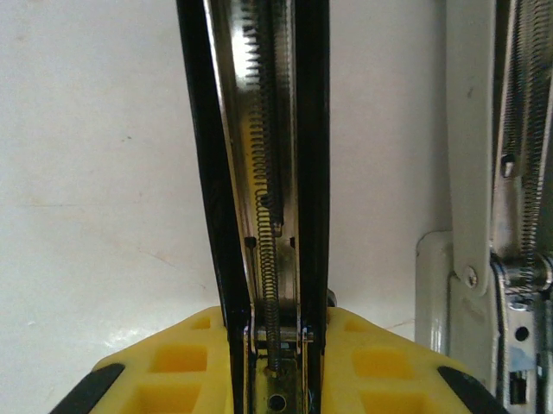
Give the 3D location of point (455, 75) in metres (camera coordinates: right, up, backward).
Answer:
(0.048, 0.035, -0.088)

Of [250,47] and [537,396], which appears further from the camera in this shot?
[537,396]

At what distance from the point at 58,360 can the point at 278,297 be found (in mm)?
97

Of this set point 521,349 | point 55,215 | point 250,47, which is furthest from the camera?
point 55,215

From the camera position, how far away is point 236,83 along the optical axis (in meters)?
0.060

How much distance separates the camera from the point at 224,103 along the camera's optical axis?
2.36 inches

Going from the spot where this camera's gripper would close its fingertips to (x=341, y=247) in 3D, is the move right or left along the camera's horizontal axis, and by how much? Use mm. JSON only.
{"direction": "right", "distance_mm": 21}

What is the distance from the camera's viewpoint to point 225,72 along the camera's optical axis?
0.060 m

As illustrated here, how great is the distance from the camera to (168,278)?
11.4 cm

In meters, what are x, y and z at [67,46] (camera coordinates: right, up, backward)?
(-0.063, 0.049, -0.102)

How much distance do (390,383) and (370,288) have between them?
57 mm

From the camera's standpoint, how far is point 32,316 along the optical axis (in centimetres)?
11.7

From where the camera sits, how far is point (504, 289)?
3.33 inches

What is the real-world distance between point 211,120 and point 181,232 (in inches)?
2.28

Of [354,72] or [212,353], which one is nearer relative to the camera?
[212,353]

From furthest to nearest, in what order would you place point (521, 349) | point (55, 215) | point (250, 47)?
point (55, 215) → point (521, 349) → point (250, 47)

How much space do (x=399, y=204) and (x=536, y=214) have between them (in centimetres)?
3.6

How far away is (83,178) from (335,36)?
9.1 centimetres

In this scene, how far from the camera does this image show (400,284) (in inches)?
4.48

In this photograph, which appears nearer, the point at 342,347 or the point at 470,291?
the point at 342,347

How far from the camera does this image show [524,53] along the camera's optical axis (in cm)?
7.6

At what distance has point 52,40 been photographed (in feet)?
0.334

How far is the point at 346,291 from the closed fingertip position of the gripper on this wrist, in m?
0.031

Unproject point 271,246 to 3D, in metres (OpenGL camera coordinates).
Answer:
(-0.001, -0.008, -0.070)

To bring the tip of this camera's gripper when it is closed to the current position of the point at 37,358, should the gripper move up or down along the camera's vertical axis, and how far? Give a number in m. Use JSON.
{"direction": "down", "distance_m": 0.020}

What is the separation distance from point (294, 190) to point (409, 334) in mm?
81

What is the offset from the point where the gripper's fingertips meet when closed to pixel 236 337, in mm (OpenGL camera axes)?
(-10, 5, 20)
